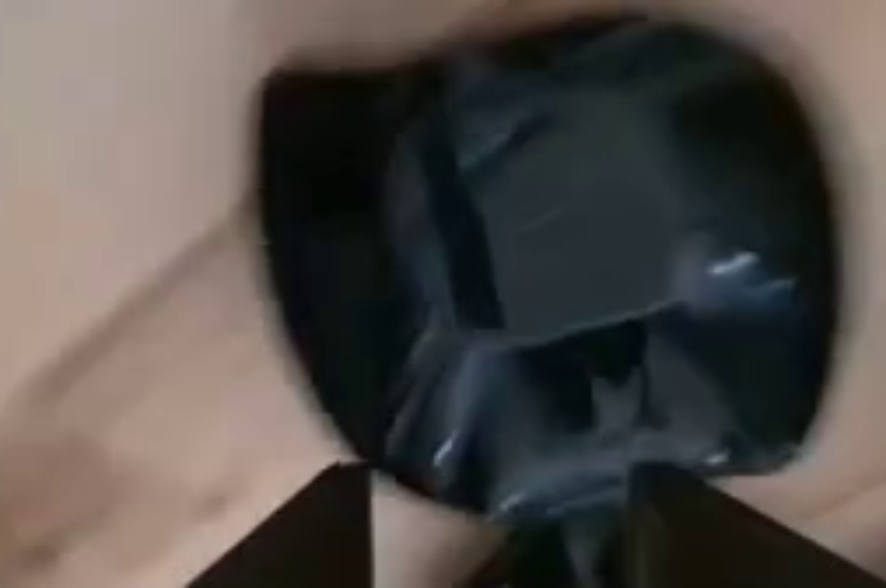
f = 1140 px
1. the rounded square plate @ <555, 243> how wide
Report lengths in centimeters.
8.1
